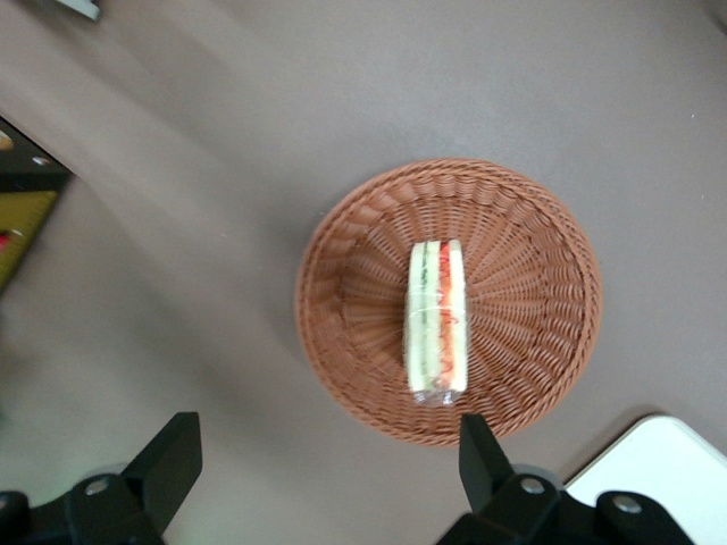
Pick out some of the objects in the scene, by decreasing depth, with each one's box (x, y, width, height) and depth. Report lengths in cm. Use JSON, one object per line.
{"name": "white rectangular object", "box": [566, 416, 161, 129], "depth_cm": 49.8}
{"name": "brown wicker basket", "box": [296, 159, 305, 286], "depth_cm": 45.2}
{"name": "black and yellow box", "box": [0, 118, 72, 175], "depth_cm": 43.2}
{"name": "wrapped sandwich", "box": [404, 241, 64, 165], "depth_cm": 38.8}

